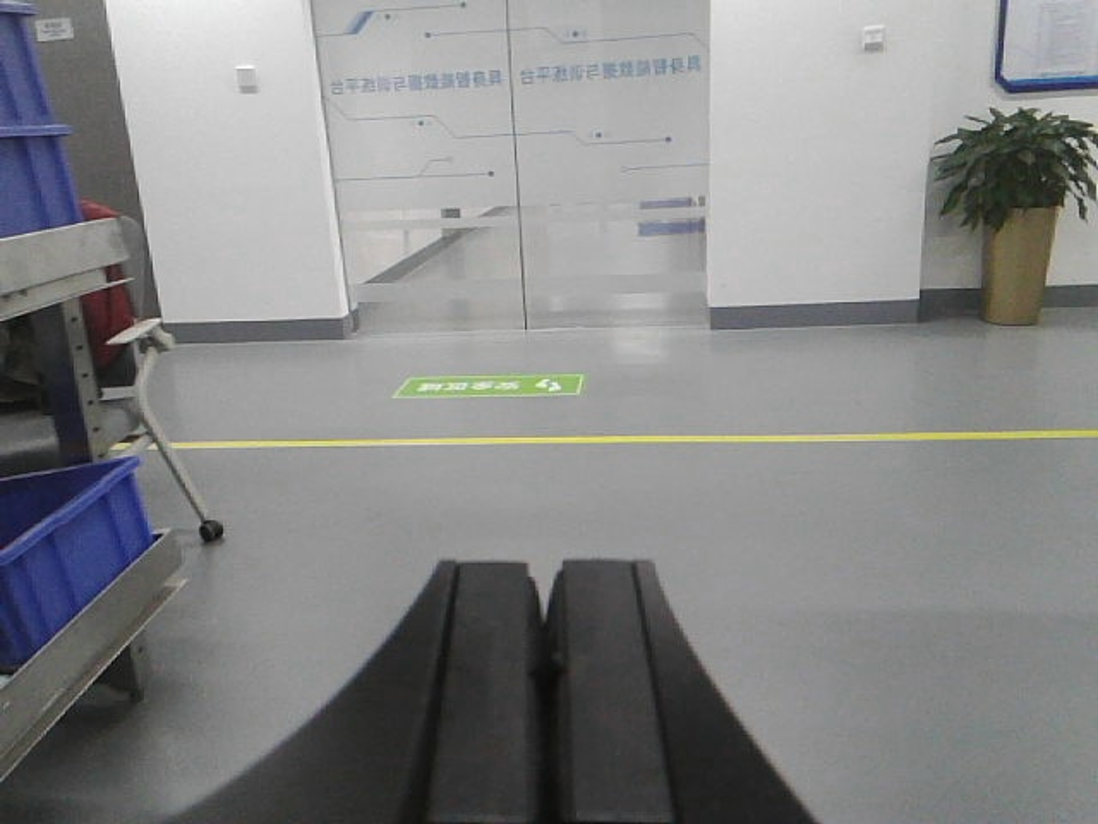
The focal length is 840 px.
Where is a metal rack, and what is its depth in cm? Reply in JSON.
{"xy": [96, 625], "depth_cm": 125.1}
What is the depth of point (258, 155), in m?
3.959
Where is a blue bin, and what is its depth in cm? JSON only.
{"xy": [60, 550], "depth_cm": 121.8}
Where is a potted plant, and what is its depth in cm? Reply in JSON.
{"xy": [1018, 196], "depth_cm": 352.6}
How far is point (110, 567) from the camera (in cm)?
132.9
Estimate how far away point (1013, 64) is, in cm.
365.4
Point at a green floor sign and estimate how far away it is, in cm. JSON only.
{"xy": [488, 387], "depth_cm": 331.7}
